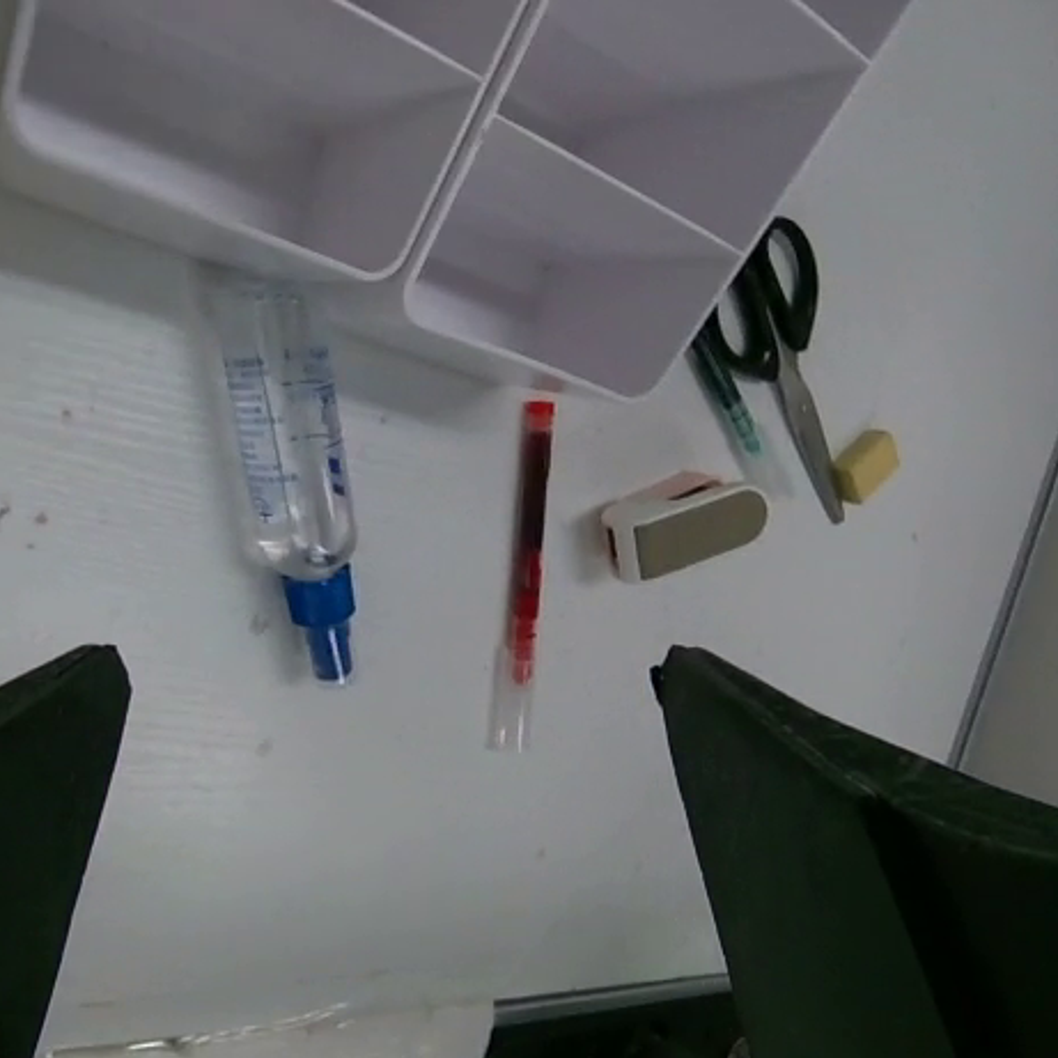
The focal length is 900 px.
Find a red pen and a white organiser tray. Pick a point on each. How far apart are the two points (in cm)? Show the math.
Red pen: at (519, 648), depth ~ 36.0 cm
White organiser tray: at (524, 184), depth ~ 24.6 cm
Difference in the image plane ~ 13.8 cm
Depth difference = 36.0 - 24.6 = 11.4 cm
Straight-line distance = sqrt(difference in the image plane**2 + depth difference**2) = sqrt(13.8**2 + 11.4**2) = 17.9 cm
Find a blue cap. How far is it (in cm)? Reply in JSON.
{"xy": [320, 607], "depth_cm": 29.1}
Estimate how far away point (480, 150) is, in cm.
22.8
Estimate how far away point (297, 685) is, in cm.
32.0
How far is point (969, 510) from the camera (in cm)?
50.4
